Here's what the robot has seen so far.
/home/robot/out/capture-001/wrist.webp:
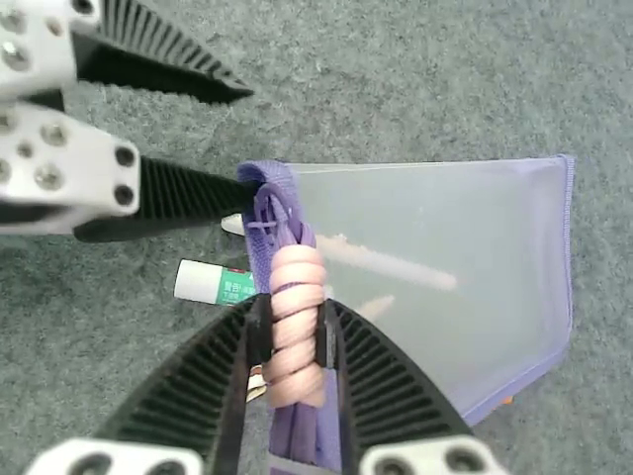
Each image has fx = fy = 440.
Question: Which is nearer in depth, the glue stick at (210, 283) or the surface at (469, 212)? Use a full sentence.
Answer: Out of the glue stick at (210, 283) and the surface at (469, 212), closest to the camera is the glue stick at (210, 283).

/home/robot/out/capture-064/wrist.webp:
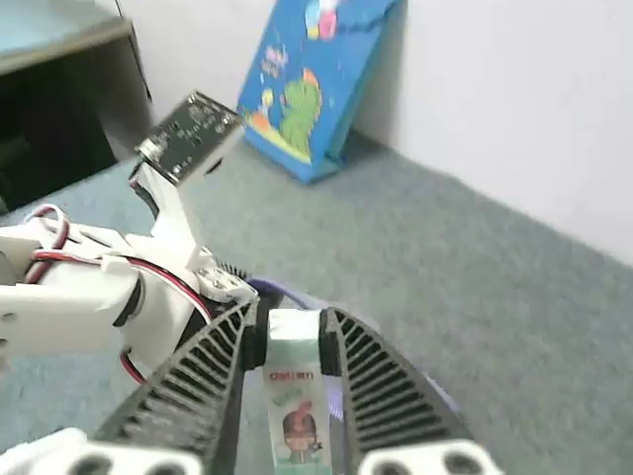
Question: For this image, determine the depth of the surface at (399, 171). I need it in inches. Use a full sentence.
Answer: The surface at (399, 171) is at a depth of 25.2 inches.

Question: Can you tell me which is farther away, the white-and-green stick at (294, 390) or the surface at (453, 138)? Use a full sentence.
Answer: Looking at the white-and-green stick at (294, 390) and the surface at (453, 138), the one further back is the surface at (453, 138).

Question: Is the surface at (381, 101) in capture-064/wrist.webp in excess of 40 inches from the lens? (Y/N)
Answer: N

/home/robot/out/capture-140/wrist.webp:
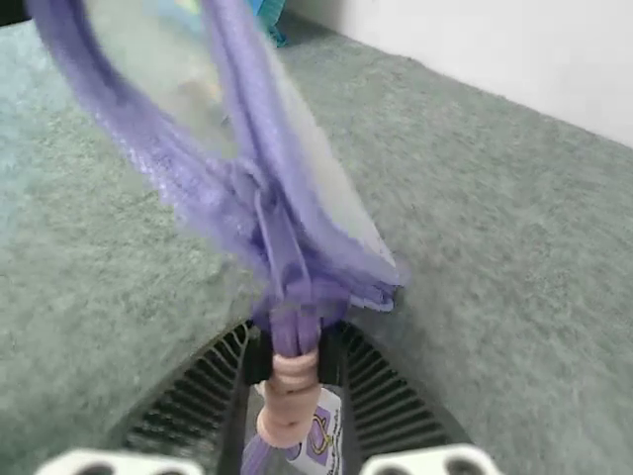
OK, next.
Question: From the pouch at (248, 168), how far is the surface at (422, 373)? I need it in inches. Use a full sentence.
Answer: Between the pouch at (248, 168) and the surface at (422, 373), the distance is 7.0 inches.

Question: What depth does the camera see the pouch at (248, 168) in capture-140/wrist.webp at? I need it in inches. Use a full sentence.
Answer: Along the camera's viewing axis, the pouch at (248, 168) in capture-140/wrist.webp is 3.8 inches out.

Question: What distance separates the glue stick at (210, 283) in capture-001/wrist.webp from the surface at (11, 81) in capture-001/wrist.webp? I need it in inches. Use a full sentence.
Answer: The straight-line distance between the glue stick at (210, 283) in capture-001/wrist.webp and the surface at (11, 81) in capture-001/wrist.webp is 5.4 inches.

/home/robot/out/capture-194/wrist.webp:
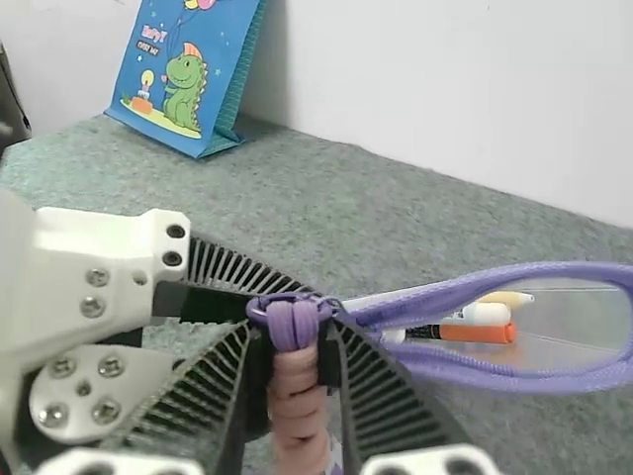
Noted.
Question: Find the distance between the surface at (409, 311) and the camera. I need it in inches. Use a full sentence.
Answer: The range from the camera to the surface at (409, 311) is 5.2 inches.

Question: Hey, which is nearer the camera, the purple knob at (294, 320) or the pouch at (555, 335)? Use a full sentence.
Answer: Comparing the purple knob at (294, 320) and the pouch at (555, 335), the smaller distance from the camera belongs to the purple knob.

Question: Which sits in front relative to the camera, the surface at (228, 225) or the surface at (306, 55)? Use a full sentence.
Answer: Looking at the surface at (228, 225) and the surface at (306, 55), what sits nearer the lens is the surface at (228, 225).

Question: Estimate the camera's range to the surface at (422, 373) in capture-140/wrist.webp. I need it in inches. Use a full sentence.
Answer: From the lens, the surface at (422, 373) in capture-140/wrist.webp is about 9.3 inches away.

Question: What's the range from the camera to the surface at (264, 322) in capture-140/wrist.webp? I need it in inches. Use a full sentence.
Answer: The surface at (264, 322) in capture-140/wrist.webp lies at roughly 4.5 inches from the camera.

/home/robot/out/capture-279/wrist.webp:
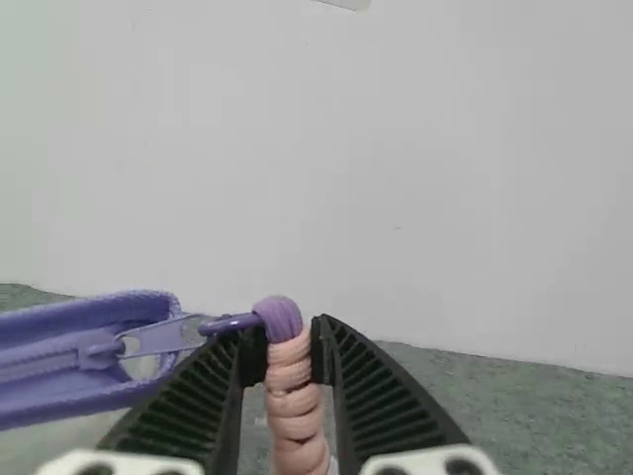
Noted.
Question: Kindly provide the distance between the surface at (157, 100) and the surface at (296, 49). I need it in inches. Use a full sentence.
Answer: The surface at (296, 49) lies at a distance from the surface at (157, 100) of about 5.6 inches.

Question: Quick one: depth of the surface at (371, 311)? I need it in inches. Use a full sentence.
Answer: Seen from the camera, the surface at (371, 311) lies at a depth of 19.6 inches.

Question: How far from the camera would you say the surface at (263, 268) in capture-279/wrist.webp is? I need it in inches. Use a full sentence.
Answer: The depth at the surface at (263, 268) in capture-279/wrist.webp is 19.0 inches.

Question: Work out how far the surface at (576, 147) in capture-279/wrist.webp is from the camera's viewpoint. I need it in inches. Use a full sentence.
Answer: The surface at (576, 147) in capture-279/wrist.webp appears at a camera distance of 17.8 inches.

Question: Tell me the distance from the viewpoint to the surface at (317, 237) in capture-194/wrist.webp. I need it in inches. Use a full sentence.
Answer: The z-distance from the camera to the surface at (317, 237) in capture-194/wrist.webp is 17.1 inches.

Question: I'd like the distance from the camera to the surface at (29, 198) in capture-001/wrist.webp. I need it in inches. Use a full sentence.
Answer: From the lens, the surface at (29, 198) in capture-001/wrist.webp is about 3.9 inches away.

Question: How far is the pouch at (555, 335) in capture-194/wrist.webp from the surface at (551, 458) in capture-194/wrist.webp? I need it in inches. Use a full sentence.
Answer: A straight line from the pouch at (555, 335) in capture-194/wrist.webp to the surface at (551, 458) in capture-194/wrist.webp would be 4.0 inches long.

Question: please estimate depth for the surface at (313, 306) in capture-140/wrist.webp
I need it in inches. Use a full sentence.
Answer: Looking through the camera, the surface at (313, 306) in capture-140/wrist.webp is about 4.5 inches away.

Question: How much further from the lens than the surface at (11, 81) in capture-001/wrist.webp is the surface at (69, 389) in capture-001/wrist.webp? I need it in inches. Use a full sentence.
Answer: The camera's distance to the surface at (69, 389) in capture-001/wrist.webp is greater than its distance to the surface at (11, 81) in capture-001/wrist.webp by 4.7 inches.

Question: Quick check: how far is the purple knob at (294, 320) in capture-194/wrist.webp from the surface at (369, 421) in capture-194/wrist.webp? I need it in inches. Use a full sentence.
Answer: Measured point to point, the purple knob at (294, 320) in capture-194/wrist.webp and the surface at (369, 421) in capture-194/wrist.webp are 1.6 inches apart.

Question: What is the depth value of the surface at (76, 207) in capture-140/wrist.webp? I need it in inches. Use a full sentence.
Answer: The camera sees the surface at (76, 207) in capture-140/wrist.webp at a depth of 12.2 inches.

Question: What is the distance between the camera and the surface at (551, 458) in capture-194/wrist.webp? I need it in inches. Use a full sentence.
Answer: Along the camera's viewing axis, the surface at (551, 458) in capture-194/wrist.webp is 10.3 inches out.

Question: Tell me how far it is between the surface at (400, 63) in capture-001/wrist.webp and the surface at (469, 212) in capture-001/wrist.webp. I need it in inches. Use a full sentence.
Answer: Between the surface at (400, 63) in capture-001/wrist.webp and the surface at (469, 212) in capture-001/wrist.webp, the distance is 4.3 inches.

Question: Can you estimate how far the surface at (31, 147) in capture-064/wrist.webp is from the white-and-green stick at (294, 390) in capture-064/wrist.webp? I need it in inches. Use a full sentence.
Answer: The distance separating the white-and-green stick at (294, 390) in capture-064/wrist.webp and the surface at (31, 147) in capture-064/wrist.webp is roughly 64.0 inches.

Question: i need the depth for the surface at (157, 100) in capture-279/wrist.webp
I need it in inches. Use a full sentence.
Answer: The surface at (157, 100) in capture-279/wrist.webp has a depth from the camera of 17.1 inches.

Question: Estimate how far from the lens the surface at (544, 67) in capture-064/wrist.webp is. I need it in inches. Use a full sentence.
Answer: Seen from the camera, the surface at (544, 67) in capture-064/wrist.webp lies at a depth of 18.0 inches.

